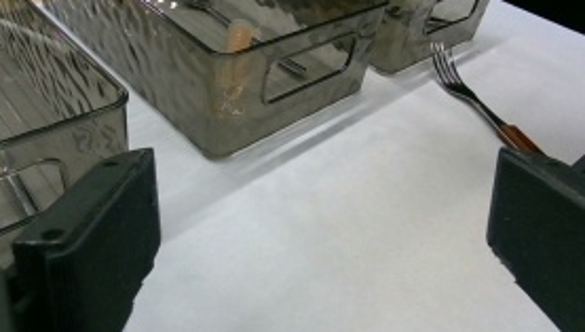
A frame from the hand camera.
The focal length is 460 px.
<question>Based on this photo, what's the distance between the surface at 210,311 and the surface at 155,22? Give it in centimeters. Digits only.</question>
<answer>16.4</answer>
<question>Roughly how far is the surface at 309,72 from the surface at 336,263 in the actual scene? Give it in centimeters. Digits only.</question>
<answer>18.0</answer>
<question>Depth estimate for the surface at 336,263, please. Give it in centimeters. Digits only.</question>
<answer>24.4</answer>
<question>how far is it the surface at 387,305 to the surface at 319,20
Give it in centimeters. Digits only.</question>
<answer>23.5</answer>
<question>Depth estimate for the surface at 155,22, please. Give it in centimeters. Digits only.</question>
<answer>26.3</answer>
